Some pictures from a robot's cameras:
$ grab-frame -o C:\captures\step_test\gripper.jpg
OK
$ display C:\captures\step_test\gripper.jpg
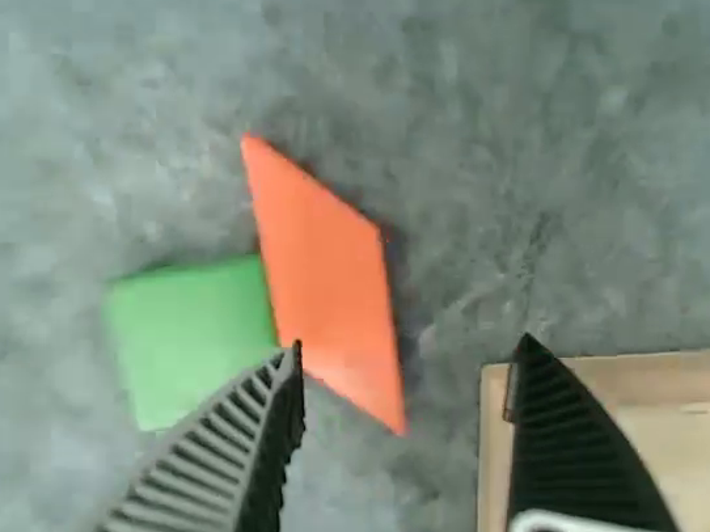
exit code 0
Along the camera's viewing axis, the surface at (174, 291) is 129 millimetres out.
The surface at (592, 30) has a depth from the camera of 130 millimetres.
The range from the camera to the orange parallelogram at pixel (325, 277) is 128 millimetres.
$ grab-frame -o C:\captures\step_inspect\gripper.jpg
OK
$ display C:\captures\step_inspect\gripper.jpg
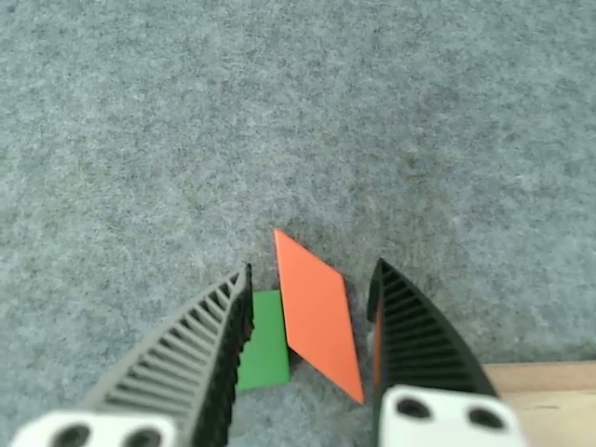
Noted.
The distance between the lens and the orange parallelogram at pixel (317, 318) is 162 millimetres.
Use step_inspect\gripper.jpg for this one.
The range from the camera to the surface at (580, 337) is 173 millimetres.
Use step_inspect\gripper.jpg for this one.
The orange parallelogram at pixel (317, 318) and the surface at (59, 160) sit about 136 millimetres from each other.
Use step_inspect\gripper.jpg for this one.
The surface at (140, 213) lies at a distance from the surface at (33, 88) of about 85 millimetres.
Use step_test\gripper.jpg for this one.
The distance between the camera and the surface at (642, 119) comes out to 134 millimetres.
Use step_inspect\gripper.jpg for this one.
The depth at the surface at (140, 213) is 185 millimetres.
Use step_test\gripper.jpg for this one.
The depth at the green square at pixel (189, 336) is 133 millimetres.
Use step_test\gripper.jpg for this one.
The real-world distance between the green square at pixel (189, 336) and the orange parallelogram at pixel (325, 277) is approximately 34 millimetres.
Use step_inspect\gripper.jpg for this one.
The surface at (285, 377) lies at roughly 157 millimetres from the camera.
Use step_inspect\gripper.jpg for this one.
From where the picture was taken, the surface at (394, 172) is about 192 millimetres away.
